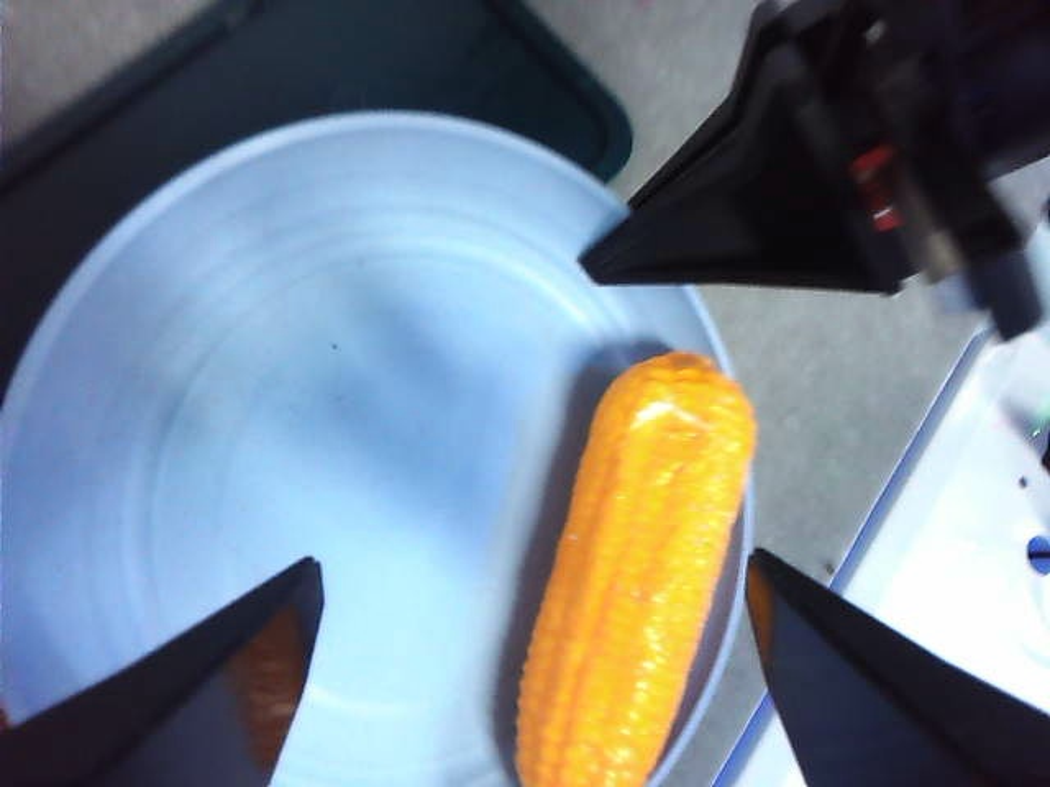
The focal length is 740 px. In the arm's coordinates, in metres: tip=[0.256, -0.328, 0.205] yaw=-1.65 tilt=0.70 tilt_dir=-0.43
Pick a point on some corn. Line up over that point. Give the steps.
Corn: pixel (643, 559)
Spot straight below the gripper: (440, 594)
Offset right in the image ≈ 0.056 m
Offset up in the image ≈ 0.008 m
Image right, in the arm's axes = (cos(yaw), sin(yaw)) = (cos(-1.65), sin(-1.65)) = (-0.079, -0.997)
Image up, in the arm's axes = (-sin(yaw), cos(yaw)) = (0.997, -0.079)
Move = offset right × image right + offset up × image up = 0.056 × (-0.079, -0.997) + 0.008 × (0.997, -0.079) = (0.004, -0.056) m
Goal = tip + move = (0.256, -0.328) + (0.004, -0.056) = (0.260, -0.384) m
Length of the move = √(0.004² + (-0.056)²) = 0.056 m
Lined up before moving (within 0.02 m)? 0.056 ≥ 0.02, so no
